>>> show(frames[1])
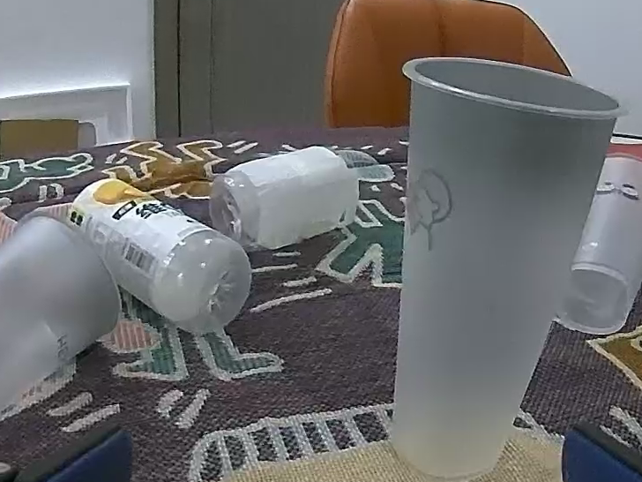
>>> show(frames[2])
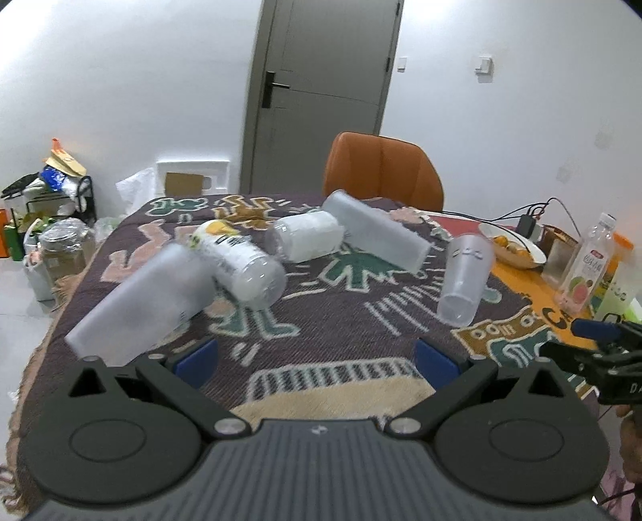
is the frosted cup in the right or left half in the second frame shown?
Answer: right
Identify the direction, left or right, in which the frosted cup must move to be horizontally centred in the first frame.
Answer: left
